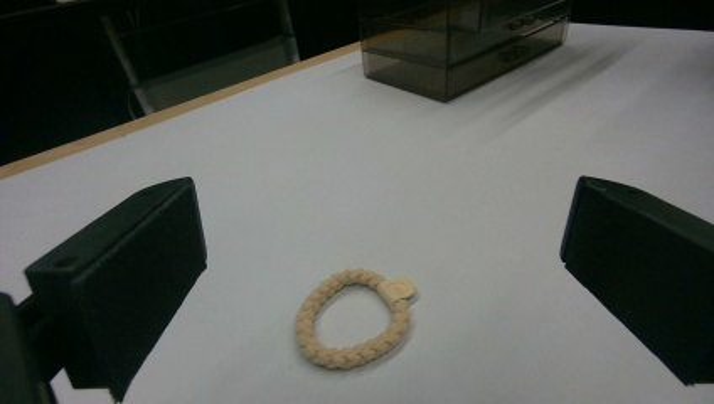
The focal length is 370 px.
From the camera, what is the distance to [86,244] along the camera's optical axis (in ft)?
0.209

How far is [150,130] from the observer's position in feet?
1.372

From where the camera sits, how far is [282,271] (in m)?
0.220

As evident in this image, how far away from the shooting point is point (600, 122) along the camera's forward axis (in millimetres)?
317

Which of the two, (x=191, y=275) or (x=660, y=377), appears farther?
(x=660, y=377)

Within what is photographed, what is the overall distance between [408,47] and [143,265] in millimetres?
372

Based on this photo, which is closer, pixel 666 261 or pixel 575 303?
pixel 666 261

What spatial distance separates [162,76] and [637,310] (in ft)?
5.791

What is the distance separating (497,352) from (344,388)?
7.1cm

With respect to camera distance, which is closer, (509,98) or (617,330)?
(617,330)

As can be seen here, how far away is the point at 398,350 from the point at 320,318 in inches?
1.71

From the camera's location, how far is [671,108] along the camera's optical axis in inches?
12.64

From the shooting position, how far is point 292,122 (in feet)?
1.272

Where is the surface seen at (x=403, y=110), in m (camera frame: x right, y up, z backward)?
(0.048, 0.095, -0.379)

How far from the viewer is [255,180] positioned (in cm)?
30.4

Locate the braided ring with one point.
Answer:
[354, 318]

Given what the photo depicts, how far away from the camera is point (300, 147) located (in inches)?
13.41

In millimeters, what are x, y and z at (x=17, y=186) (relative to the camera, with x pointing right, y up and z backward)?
(-325, 16, -347)
